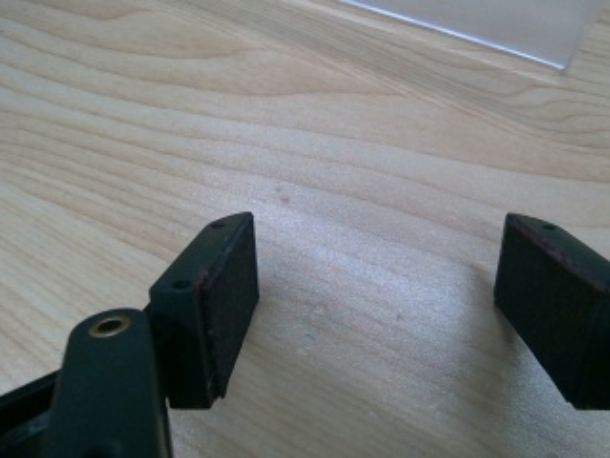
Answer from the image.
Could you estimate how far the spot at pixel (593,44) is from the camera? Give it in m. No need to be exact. approx. 0.15 meters
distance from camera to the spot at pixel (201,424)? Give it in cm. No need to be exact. approx. 10 centimeters
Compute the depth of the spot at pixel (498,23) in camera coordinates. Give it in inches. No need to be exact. approx. 6 inches
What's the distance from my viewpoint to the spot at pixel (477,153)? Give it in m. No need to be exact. approx. 0.13 meters
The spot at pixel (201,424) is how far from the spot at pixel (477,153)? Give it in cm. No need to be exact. approx. 11 centimeters
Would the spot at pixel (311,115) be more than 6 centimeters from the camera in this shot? yes
